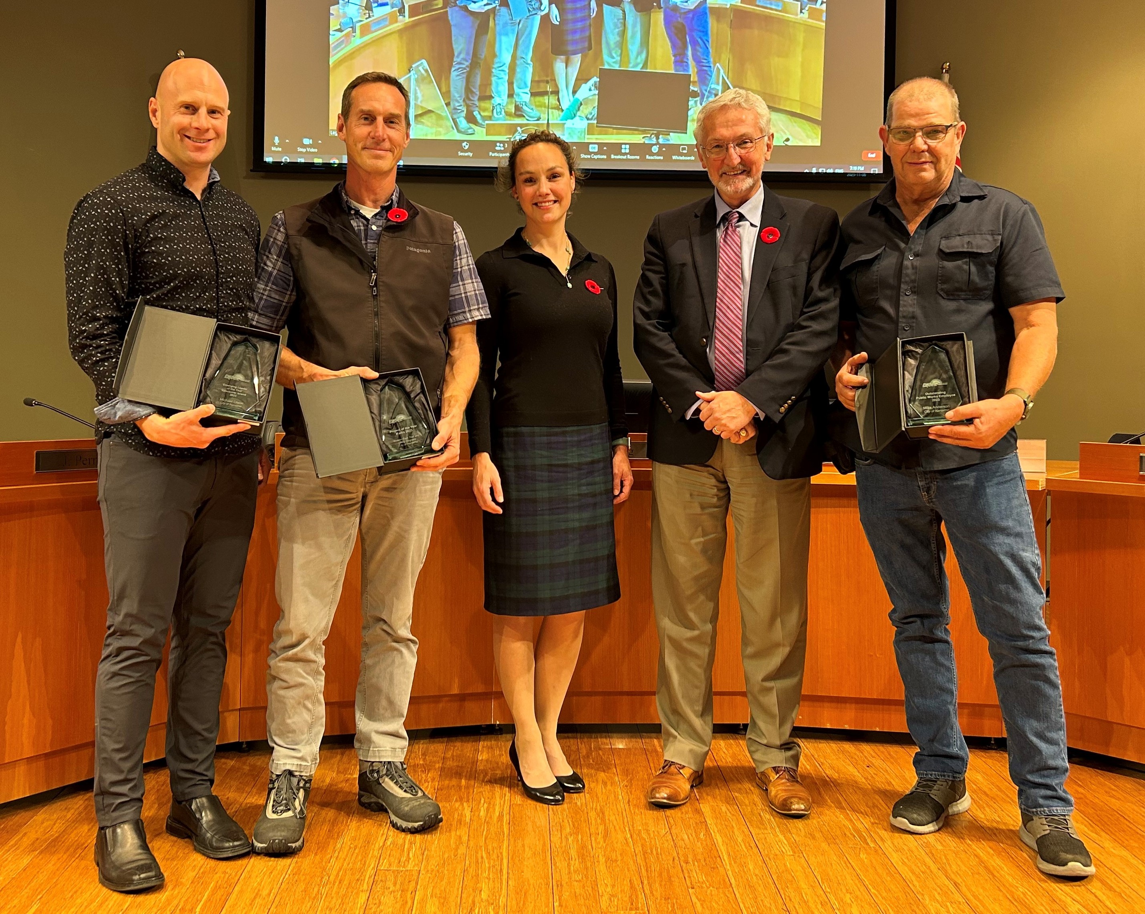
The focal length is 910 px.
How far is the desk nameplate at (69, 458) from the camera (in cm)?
229.1
